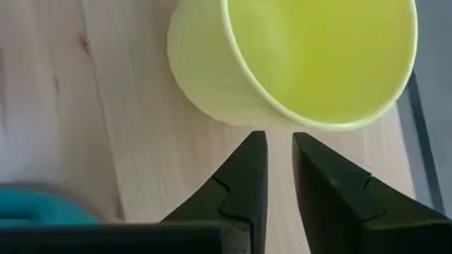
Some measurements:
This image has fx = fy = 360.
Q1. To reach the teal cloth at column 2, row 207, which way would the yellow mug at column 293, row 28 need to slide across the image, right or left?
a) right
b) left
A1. b

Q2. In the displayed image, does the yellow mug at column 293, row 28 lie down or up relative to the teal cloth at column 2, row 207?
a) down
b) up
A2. b

